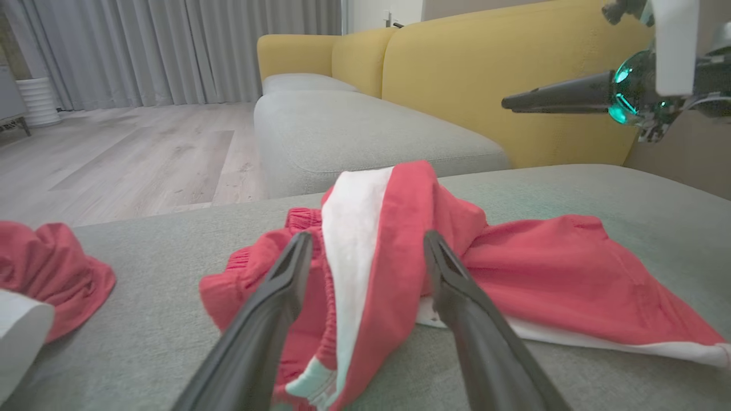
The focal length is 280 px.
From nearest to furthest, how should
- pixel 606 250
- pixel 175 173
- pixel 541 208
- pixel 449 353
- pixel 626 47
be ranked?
pixel 449 353
pixel 606 250
pixel 541 208
pixel 626 47
pixel 175 173

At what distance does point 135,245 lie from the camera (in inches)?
9.73

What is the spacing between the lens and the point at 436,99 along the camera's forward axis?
41.16 inches

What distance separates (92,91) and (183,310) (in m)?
3.870

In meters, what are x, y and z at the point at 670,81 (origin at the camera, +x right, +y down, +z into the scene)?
(0.193, -0.087, 0.165)

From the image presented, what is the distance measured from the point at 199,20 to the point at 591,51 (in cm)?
344.5

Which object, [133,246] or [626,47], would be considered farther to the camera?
[626,47]

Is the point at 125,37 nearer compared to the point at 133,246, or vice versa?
the point at 133,246

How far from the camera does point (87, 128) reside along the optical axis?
2.058 meters

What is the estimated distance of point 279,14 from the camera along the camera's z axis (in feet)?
9.513

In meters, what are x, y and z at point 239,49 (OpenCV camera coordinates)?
(-1.363, -1.812, 2.929)

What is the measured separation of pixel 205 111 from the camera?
2.655m

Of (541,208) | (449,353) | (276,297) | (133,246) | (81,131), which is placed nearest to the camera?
(276,297)

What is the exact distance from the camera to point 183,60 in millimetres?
2811

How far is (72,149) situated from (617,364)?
8.219ft

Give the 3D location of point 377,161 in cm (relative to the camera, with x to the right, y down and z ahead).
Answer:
(2.3, -11.5, 56.9)

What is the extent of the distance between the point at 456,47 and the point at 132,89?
339.1 centimetres

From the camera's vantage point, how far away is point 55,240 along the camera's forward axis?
0.178 m

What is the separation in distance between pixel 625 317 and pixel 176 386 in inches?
10.42

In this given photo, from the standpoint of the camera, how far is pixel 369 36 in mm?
1648

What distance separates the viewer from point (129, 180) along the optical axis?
4.125 feet

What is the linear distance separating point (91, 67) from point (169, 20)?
896 mm
